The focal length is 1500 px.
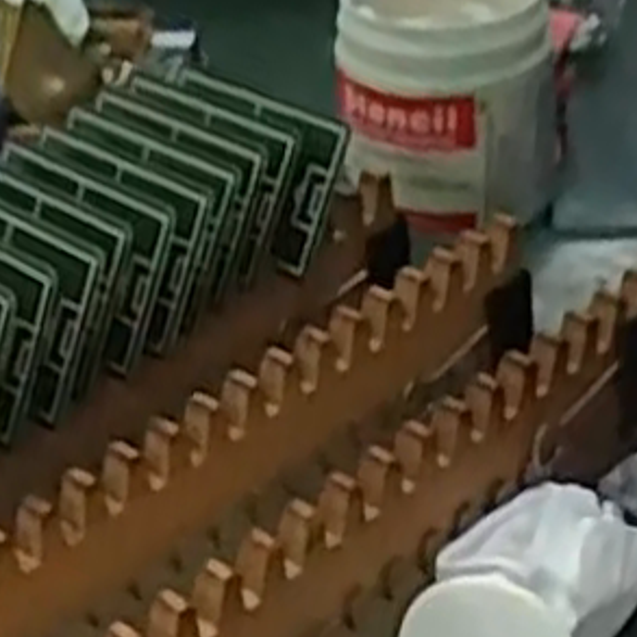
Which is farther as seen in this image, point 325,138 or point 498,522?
point 325,138

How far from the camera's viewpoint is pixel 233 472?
42.8cm

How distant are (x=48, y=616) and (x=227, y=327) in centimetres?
11.9

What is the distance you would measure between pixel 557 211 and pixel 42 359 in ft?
1.050

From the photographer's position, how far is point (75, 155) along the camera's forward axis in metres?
0.485

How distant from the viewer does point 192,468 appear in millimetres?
418

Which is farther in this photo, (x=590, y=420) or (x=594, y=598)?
(x=590, y=420)

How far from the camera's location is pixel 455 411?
402mm

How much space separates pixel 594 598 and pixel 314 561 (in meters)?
0.085

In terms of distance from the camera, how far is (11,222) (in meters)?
0.450

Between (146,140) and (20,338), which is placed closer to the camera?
(20,338)

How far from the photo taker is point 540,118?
66.5 cm

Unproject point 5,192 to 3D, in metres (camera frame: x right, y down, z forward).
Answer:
(-0.093, -0.037, 0.467)

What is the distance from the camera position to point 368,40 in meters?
0.622

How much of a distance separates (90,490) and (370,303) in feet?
0.340

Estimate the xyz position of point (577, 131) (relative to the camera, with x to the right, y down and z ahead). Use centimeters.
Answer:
(13.0, -9.4, 75.9)

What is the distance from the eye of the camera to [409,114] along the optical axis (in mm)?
633

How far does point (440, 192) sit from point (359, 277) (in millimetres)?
152

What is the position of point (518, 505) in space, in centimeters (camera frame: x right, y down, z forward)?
(5.7, 5.3, 42.5)

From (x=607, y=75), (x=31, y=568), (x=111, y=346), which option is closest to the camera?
(x=31, y=568)

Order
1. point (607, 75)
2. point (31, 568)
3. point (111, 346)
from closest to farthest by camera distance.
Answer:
point (31, 568) → point (111, 346) → point (607, 75)

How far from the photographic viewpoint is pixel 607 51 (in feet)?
2.577

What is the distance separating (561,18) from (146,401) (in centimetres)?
40.3
